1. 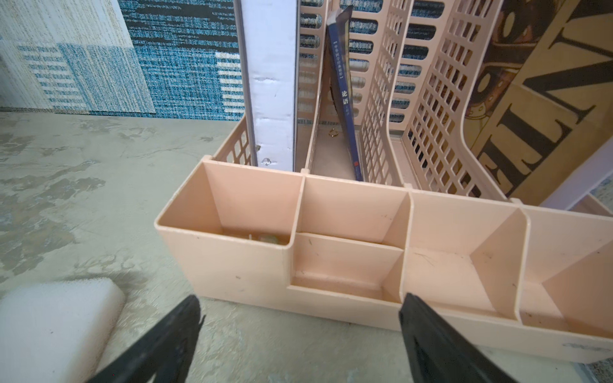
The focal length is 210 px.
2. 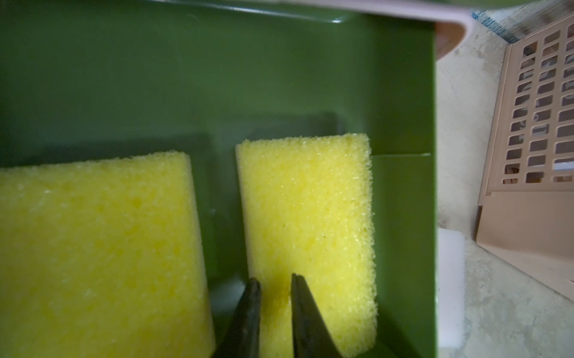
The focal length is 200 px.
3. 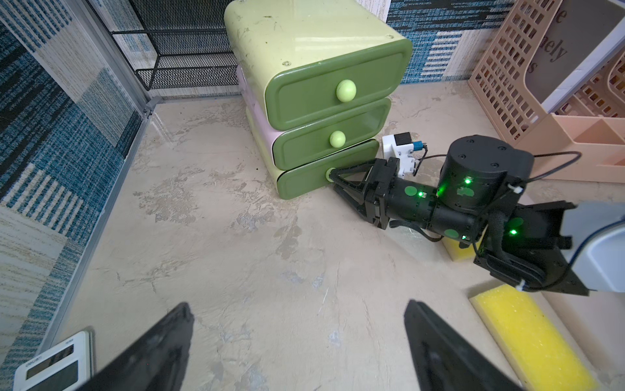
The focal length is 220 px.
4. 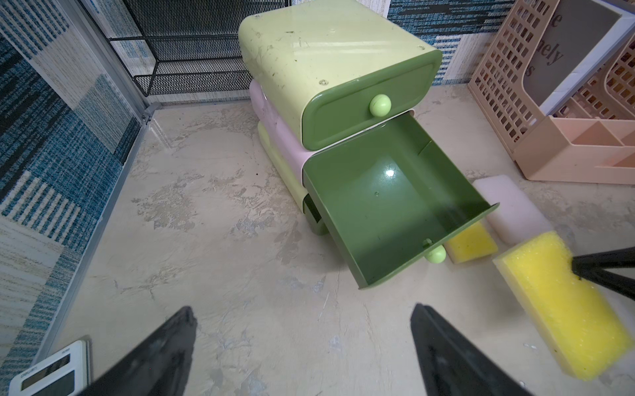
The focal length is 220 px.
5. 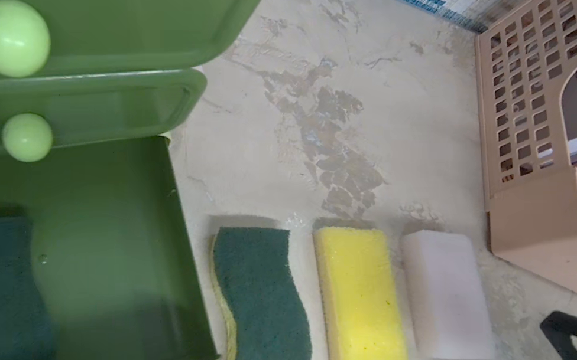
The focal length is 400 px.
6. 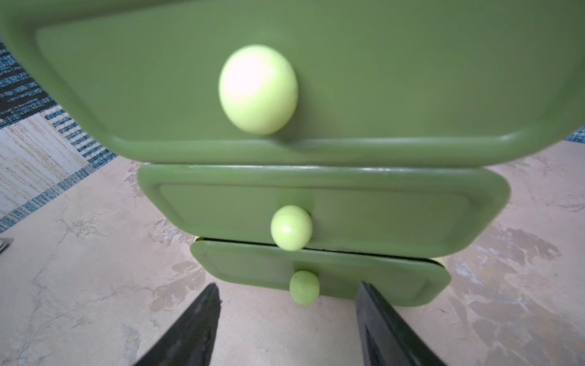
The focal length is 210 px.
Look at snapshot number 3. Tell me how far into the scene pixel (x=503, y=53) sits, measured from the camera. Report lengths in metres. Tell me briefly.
Somewhere near 0.494 m.
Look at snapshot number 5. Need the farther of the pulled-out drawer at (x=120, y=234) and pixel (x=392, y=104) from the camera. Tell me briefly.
That would be pixel (x=392, y=104).
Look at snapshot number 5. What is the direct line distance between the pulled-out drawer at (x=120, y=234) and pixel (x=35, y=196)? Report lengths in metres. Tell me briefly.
Around 0.068 m, point to point.
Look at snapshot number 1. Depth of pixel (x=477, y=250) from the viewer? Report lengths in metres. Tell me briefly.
I'd estimate 0.191 m.
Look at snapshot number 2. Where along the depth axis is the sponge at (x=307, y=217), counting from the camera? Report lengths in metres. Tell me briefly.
0.097 m.
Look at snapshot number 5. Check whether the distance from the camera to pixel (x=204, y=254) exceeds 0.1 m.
Yes.
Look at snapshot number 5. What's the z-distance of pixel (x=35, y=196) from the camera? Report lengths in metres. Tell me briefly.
Looks like 0.264 m.
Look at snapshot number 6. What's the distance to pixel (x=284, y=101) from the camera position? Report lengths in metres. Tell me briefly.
Its depth is about 0.066 m.
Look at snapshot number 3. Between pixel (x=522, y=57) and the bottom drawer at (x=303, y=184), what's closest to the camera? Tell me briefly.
The bottom drawer at (x=303, y=184) is nearer the lens.
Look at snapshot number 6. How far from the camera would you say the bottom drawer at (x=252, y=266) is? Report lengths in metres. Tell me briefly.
The camera is 0.182 m from the bottom drawer at (x=252, y=266).
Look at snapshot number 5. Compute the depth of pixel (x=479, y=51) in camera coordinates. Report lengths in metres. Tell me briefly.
I'd estimate 0.639 m.
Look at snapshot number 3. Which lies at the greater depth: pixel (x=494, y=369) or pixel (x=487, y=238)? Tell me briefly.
Pixel (x=487, y=238) is the more distant one.
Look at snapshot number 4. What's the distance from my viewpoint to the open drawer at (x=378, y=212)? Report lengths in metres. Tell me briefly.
0.310 m from the camera.
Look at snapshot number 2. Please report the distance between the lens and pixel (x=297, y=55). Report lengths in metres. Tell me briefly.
Close to 0.101 m.
